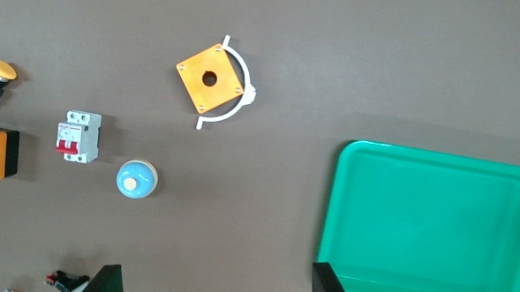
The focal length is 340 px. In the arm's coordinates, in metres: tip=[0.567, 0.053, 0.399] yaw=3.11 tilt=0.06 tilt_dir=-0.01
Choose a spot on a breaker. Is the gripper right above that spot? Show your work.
Breaker: pixel (77, 134)
Spot straight below the gripper: (245, 154)
Offset right in the picture ≈ -0.246 m
Offset up in the picture ≈ 0.041 m
Picture right, in the arm's axes = (cos(yaw), sin(yaw)) = (cos(3.11), sin(3.11)) = (-1.000, 0.032)
Picture up, in the arm's axes = (-sin(yaw), cos(yaw)) = (-0.032, -1.000)
Move = offset right × picture right + offset up × picture up = -0.246 × (-1.000, 0.032) + 0.041 × (-0.032, -1.000) = (0.245, -0.049) m
New position = tip + move = (0.567, 0.053) + (0.245, -0.049) = (0.812, 0.004) m
Distance to move = √(0.245² + (-0.049)²) = 0.250 m
Lined up (within 0.02 m)? 0.250 ≥ 0.02, so no
